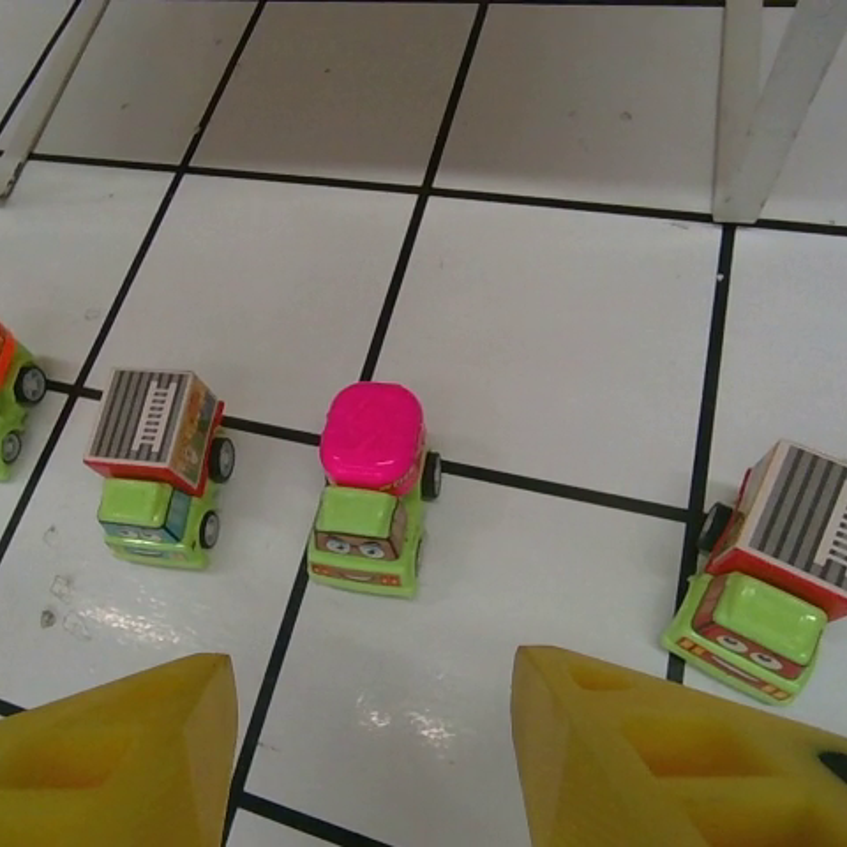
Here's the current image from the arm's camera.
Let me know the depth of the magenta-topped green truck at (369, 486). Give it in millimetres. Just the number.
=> 175
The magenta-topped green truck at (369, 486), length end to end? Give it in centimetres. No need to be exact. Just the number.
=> 6
